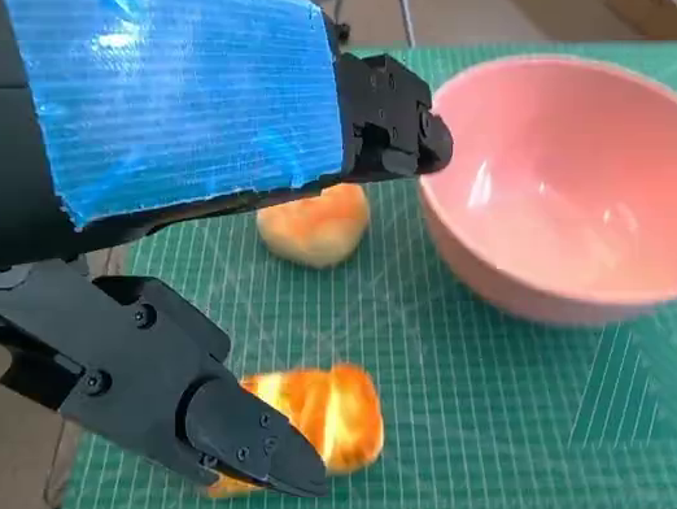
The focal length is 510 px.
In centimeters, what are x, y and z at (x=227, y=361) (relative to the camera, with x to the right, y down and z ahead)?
(-7.2, 7.0, 33.0)

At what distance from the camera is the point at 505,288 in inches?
10.68

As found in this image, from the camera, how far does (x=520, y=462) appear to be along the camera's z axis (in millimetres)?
290

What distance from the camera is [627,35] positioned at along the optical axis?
1.62 metres

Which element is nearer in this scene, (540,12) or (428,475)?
(428,475)

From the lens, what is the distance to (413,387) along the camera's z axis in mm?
318

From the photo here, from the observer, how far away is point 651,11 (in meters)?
1.49

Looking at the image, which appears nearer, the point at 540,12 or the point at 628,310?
the point at 628,310

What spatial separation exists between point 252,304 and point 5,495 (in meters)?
0.93

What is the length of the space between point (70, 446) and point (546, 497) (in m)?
0.28

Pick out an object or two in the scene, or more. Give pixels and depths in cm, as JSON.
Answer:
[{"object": "long bread", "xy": [318, 420], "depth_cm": 26.3}]

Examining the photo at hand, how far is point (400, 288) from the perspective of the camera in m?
0.36

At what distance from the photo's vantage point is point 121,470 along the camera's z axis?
0.29 meters

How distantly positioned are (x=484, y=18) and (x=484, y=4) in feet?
0.28

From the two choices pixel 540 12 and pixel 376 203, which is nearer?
pixel 376 203

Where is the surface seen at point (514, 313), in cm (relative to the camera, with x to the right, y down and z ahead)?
(10.4, 3.5, 29.8)

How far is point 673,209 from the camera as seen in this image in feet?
1.08

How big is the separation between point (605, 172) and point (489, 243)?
0.10m
